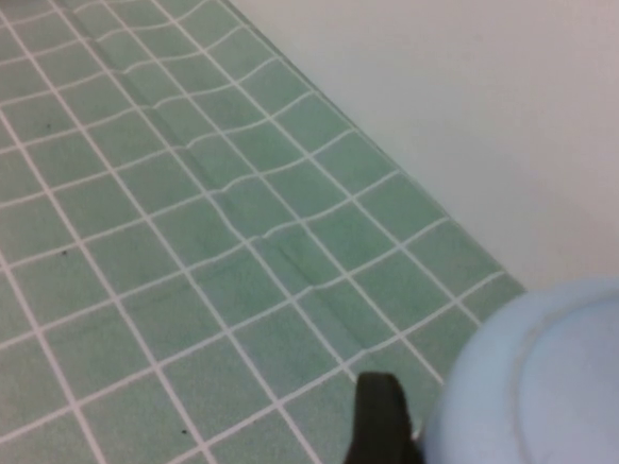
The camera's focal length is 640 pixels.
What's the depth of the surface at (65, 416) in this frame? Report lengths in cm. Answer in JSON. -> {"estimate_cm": 29.5}
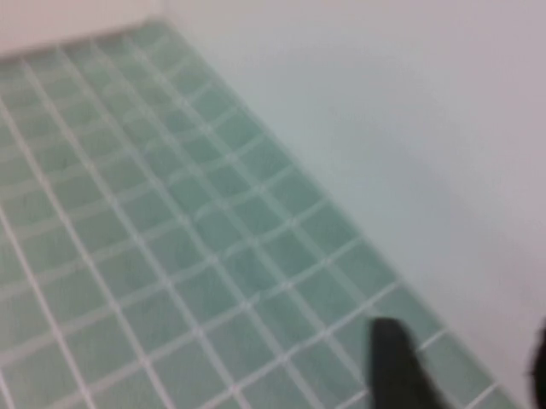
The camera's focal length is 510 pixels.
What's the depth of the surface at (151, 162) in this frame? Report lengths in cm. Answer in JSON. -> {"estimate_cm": 47.1}
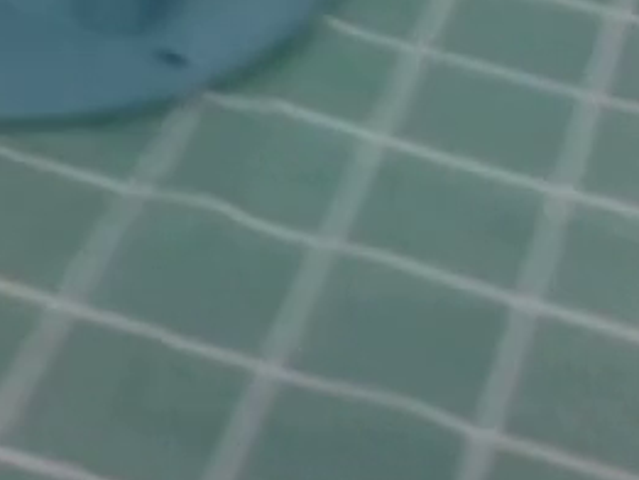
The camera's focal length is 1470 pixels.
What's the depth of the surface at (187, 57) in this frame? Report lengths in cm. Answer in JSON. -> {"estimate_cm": 38.2}
